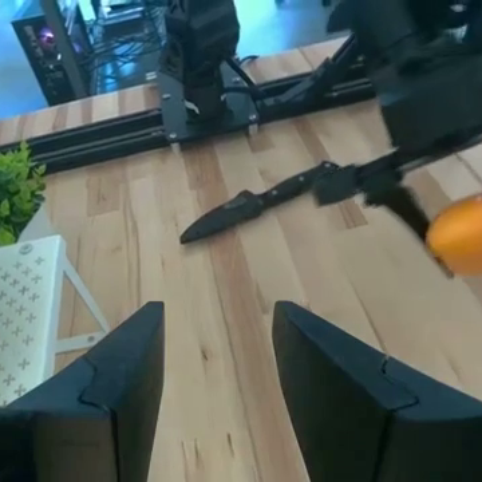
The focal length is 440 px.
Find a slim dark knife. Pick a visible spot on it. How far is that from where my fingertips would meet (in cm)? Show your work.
Where the fingertips would meet: at (226, 320), depth ≈ 11.0 cm
Slim dark knife: at (244, 208), depth ≈ 47.5 cm
Ahead = object depth - fingertip depth = 47.5 - 11.0 = 36.5 cm
Right of the fingertips ≈ 5.4 cm
Down from the fingertips ≈ -5.9 cm
Total distance = √(ahead² + right² + down²) = √(36.5² + 5.4² + (-5.9)²) = 37.4 cm
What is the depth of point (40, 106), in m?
2.56
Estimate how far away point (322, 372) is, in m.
0.08
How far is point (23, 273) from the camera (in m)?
0.30
